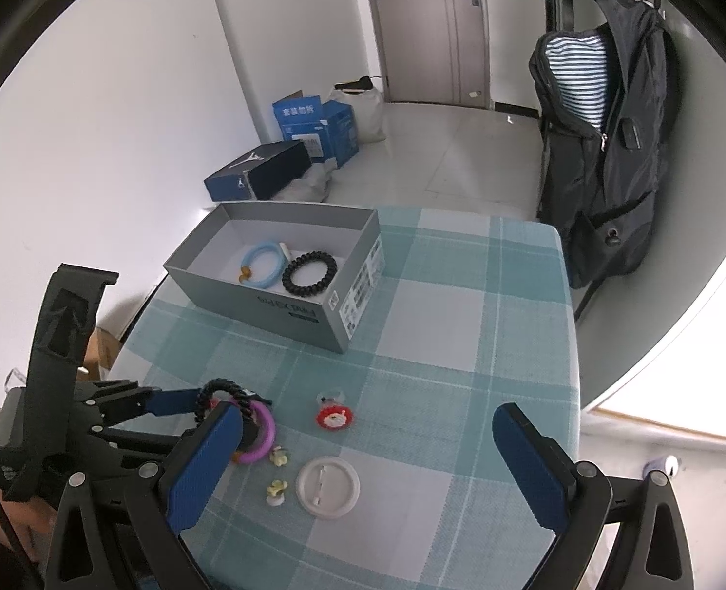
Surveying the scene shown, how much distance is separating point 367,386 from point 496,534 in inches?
5.30

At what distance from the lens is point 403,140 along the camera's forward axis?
1482 mm

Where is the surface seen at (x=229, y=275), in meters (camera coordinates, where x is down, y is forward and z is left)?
(-0.022, 0.298, 0.142)

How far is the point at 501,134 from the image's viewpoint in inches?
57.79

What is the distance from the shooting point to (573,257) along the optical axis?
36.1 cm

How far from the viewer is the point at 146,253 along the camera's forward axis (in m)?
0.84

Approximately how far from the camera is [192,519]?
0.06 m

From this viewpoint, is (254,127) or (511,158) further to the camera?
(511,158)

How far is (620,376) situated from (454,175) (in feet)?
3.54

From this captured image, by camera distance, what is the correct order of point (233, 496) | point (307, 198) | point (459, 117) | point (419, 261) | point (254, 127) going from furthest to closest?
point (459, 117)
point (254, 127)
point (307, 198)
point (419, 261)
point (233, 496)

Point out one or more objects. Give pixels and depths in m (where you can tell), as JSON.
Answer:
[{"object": "black backpack", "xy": [604, 135]}, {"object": "tie", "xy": [225, 393]}, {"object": "blue ring", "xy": [263, 267]}, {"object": "white round badge", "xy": [328, 487], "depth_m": 0.160}, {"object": "red-and-clear clip", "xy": [332, 412]}]

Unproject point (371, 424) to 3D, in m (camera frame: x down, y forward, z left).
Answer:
(0.085, 0.185, -0.005)

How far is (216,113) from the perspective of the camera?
927 mm

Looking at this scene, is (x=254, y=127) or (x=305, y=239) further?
(x=254, y=127)

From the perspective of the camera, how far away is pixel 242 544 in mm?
137

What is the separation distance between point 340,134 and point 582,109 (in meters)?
1.21

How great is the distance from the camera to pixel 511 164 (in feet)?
3.97

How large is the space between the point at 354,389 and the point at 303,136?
1.35 metres
